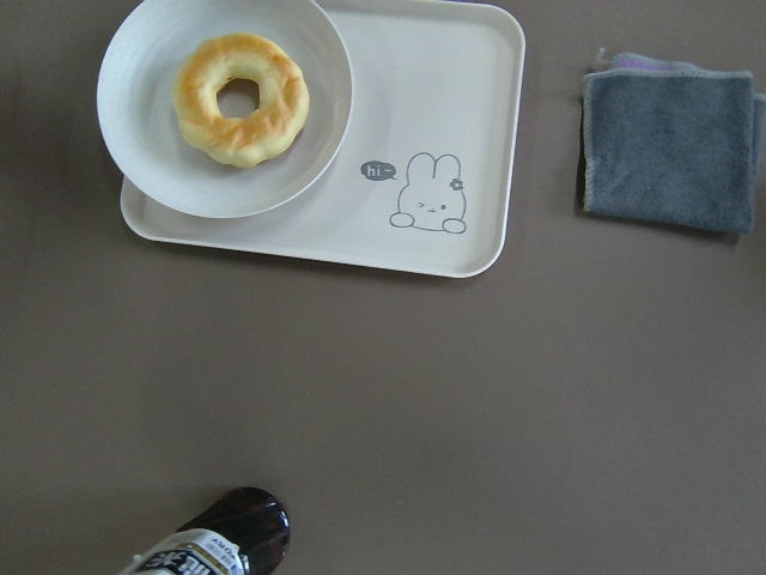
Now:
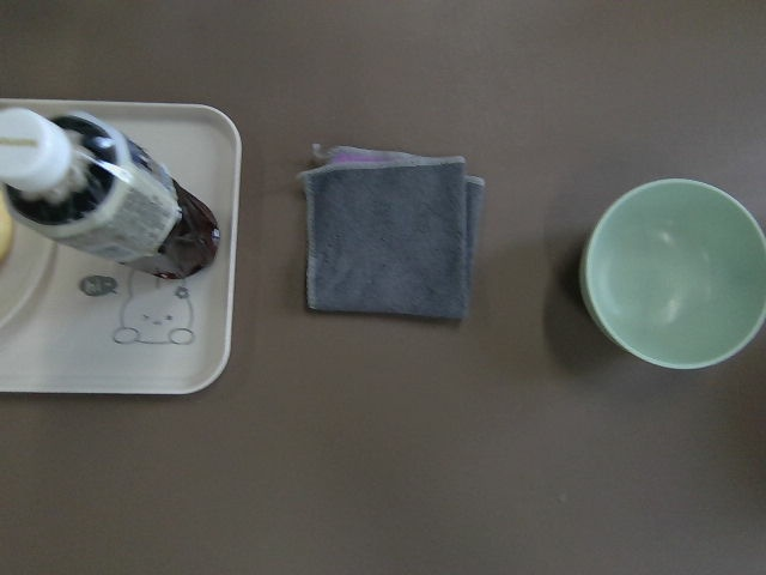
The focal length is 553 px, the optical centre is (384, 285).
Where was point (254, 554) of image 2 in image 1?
[509, 441]
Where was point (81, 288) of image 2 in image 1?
[363, 171]
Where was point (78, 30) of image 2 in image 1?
out of view
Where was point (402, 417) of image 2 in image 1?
[668, 327]
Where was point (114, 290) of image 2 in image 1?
[393, 176]
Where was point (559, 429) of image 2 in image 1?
out of view
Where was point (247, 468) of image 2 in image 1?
[508, 358]
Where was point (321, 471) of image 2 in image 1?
[581, 370]
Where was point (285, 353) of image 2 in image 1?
[553, 252]
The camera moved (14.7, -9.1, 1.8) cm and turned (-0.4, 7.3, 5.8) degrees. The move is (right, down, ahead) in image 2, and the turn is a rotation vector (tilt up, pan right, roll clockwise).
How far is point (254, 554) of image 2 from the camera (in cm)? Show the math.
Match in image 1: (509, 441)
Lens distortion: small
With the camera's turn undone = (509, 441) rotated by (0.4, -7.3, -5.8) degrees = (451, 424)
Disparity in x = 451 - 254 = 197 px
Pixels from centre = 451 - 384 = 67 px
Depth = (focal length × move right - pixels from centre × move ahead) / disparity = (553 × 14.7 - 67 × 1.8) / 197 = (8129.1 - 120.6) / 197 = 8008.5 / 197 = 40.7 cm
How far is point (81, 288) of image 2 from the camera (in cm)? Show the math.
Match in image 1: (363, 171)
Lens distortion: small
With the camera's turn undone = (363, 171) rotated by (0.4, -7.3, -5.8) degrees = (280, 172)
Disparity in x = 280 - 81 = 199 px
Pixels from centre = 280 - 384 = -104 px
Depth = (focal length × move right - pixels from centre × move ahead) / disparity = (553 × 14.7 - (-104) × 1.8) / 199 = (8129.1 - (-187.2)) / 199 = 8316.3 / 199 = 41.8 cm
